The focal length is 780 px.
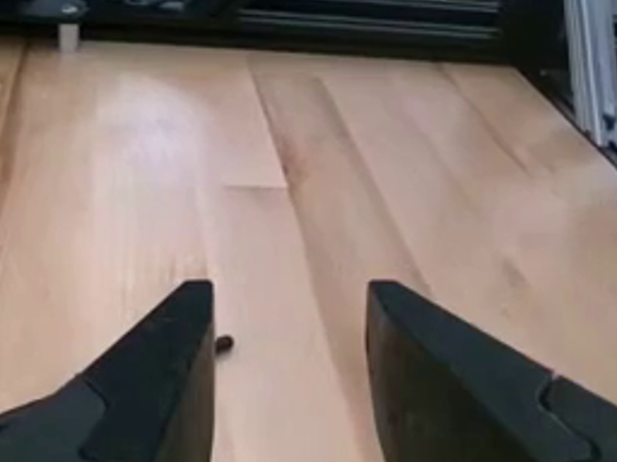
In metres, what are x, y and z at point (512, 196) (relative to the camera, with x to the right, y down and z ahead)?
(0.103, -0.019, 0.416)

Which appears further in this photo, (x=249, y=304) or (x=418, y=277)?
(x=418, y=277)

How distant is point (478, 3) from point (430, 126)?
0.577 feet

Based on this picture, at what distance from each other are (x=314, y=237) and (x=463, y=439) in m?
0.278

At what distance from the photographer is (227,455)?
249 mm

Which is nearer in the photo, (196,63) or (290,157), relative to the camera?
(290,157)

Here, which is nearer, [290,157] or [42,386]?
[42,386]

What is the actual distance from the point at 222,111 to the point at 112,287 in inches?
6.50

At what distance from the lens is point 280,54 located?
1.692 ft

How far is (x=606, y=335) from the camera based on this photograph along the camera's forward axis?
0.334 metres

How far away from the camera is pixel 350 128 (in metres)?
0.446

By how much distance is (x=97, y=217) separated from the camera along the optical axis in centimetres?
33.5

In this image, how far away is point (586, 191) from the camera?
0.432 metres

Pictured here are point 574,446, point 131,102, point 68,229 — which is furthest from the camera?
point 131,102

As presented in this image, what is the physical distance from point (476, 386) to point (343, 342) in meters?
0.226

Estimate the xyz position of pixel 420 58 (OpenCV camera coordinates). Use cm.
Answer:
(7.6, -12.0, 54.7)

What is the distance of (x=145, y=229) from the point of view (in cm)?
33.5

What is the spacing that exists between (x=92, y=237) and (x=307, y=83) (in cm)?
20.9

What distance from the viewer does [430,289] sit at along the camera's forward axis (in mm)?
337

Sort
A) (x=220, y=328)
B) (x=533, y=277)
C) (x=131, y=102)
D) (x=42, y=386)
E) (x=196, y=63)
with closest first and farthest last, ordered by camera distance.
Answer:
(x=42, y=386)
(x=220, y=328)
(x=533, y=277)
(x=131, y=102)
(x=196, y=63)

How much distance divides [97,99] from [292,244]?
0.510 ft

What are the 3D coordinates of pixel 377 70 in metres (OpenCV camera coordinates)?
(0.044, -0.106, 0.519)

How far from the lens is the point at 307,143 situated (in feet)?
1.382
